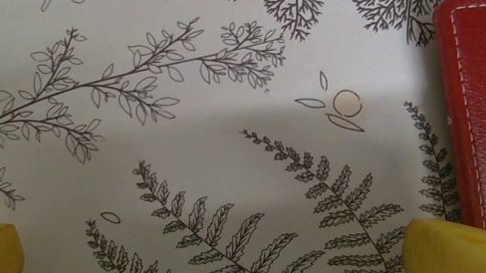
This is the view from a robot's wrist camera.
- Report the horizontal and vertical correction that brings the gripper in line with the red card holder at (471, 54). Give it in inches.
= 2.5 to the right, 1.6 up
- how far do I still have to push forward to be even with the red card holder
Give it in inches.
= 0.8
